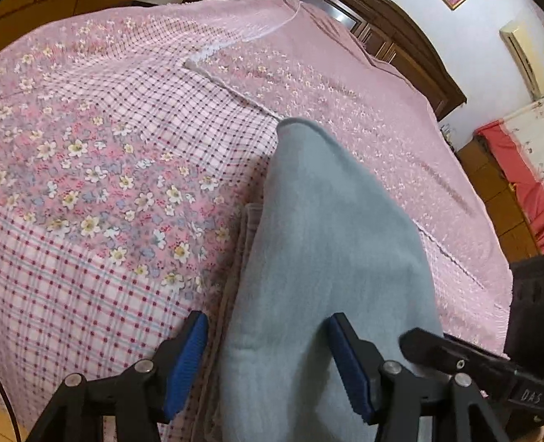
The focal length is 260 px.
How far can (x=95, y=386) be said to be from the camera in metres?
0.055

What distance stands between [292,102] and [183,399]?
0.267 meters

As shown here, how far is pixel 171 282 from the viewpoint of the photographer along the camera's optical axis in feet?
0.373

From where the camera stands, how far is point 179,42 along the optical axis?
0.205 metres

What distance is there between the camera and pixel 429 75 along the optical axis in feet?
5.562

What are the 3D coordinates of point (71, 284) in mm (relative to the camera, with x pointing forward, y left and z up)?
(89, 93, -26)

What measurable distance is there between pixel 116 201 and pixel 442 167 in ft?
2.427

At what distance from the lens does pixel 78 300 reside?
3.46 inches

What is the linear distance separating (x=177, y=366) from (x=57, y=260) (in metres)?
0.079

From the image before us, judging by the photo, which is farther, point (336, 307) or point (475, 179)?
point (475, 179)

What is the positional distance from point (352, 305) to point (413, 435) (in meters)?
0.087

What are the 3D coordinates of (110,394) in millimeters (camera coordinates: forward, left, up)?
(53, 51, -52)

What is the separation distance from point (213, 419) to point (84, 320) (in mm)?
79

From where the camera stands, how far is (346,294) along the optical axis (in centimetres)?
12.5

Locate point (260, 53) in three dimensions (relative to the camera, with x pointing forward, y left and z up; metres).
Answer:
(0.291, 0.014, 0.229)

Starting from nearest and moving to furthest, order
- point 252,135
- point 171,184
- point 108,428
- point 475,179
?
point 108,428
point 171,184
point 252,135
point 475,179

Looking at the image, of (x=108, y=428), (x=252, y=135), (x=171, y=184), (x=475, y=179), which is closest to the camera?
(x=108, y=428)

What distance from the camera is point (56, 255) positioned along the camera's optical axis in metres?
0.088

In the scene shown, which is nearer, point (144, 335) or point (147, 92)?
point (144, 335)

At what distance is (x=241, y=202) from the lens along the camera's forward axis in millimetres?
156

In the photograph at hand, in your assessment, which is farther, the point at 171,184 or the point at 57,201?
the point at 171,184

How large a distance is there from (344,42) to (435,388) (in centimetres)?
173.9

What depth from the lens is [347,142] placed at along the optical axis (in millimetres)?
265
